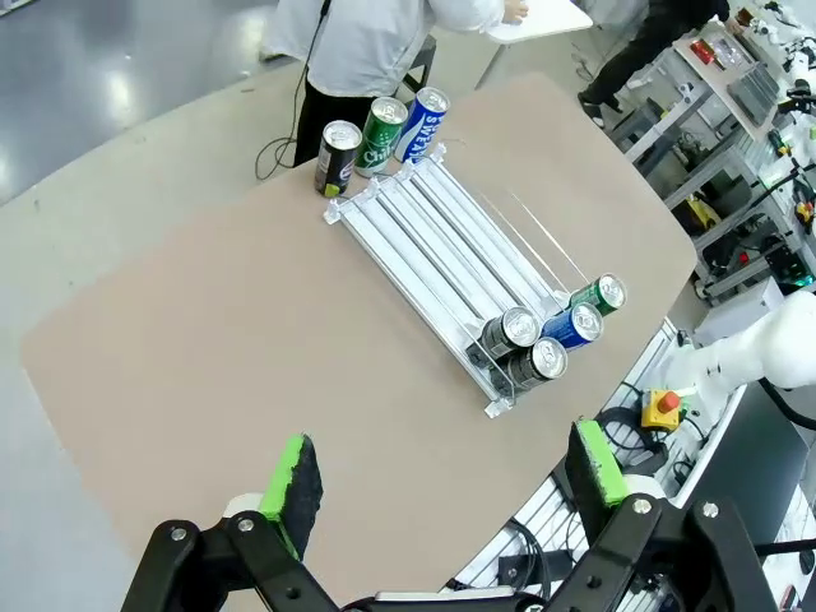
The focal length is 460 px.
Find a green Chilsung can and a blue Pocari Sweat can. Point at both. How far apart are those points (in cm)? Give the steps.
Green Chilsung can: at (604, 293), depth ≈ 59.1 cm
Blue Pocari Sweat can: at (576, 328), depth ≈ 55.7 cm
Offset in the image plane ≈ 7.1 cm
Depth offset = 59.1 - 55.7 = 3.4 cm
Distance = √(offset in the image plane² + depth offset²) = √(7.1² + 3.4²) = 7.9 cm
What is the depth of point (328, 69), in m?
0.843
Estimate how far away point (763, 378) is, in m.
0.742
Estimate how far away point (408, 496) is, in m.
0.559
